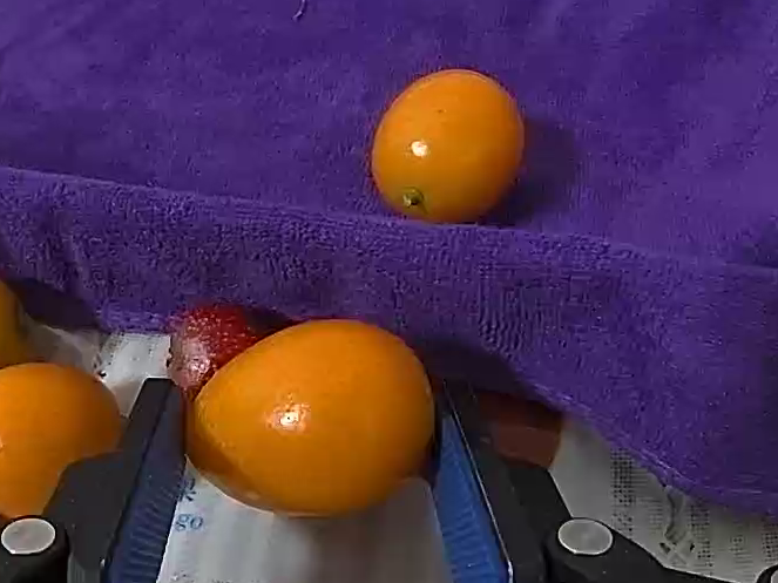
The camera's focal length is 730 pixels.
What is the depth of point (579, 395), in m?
0.121
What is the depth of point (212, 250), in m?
0.135
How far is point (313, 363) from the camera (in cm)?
10.7
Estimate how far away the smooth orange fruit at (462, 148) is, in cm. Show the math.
Real span ≈ 3.2 cm
Opposite edges: (377, 128), (519, 162)
Apparent span = √((519 − 377)² + (162 − 128)²) = 146 px
Depth = focal length × real span ÷ apparent span = 730 × 3.2 ÷ 146 = 16.0 cm
